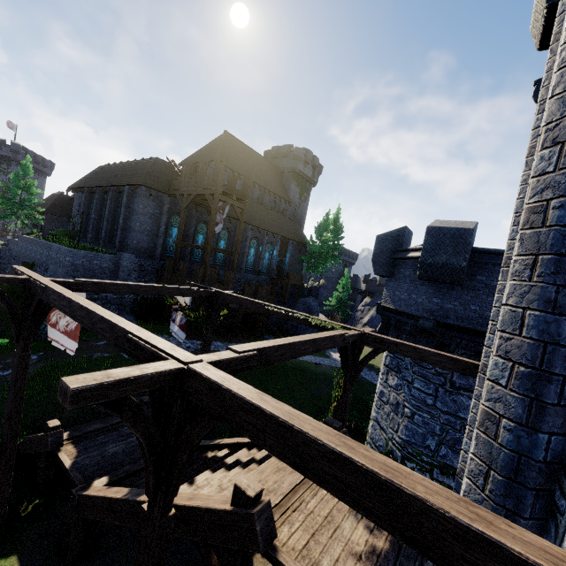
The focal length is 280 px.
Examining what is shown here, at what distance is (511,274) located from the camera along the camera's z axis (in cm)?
268

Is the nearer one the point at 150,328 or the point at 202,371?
the point at 202,371

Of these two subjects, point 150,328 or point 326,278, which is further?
point 326,278

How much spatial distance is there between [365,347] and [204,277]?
3097 centimetres

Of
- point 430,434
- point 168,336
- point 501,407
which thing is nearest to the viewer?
point 501,407

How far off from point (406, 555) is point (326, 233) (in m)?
40.6

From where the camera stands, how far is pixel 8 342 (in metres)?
17.7

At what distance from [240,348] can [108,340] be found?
204 centimetres

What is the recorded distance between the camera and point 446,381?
384 inches

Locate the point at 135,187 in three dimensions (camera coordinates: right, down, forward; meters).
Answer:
(-12.09, -7.88, 23.23)

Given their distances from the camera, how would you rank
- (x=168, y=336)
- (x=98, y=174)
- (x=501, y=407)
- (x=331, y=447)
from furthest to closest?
(x=98, y=174), (x=168, y=336), (x=501, y=407), (x=331, y=447)

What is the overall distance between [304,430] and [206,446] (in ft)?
26.7

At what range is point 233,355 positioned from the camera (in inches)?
154

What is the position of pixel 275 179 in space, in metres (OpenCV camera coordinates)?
(-1.13, -15.55, 42.72)

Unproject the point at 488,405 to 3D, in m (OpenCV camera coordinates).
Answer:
(1.94, 1.16, 2.67)

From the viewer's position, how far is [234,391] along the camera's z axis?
272 centimetres

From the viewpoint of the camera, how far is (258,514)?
4031 millimetres

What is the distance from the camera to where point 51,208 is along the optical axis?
37719 mm

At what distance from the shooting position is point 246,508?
4125 mm

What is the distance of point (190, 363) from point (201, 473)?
5.29m

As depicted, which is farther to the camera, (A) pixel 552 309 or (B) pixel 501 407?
(B) pixel 501 407

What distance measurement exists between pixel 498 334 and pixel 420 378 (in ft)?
28.6

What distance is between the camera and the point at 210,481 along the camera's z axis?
6242 millimetres
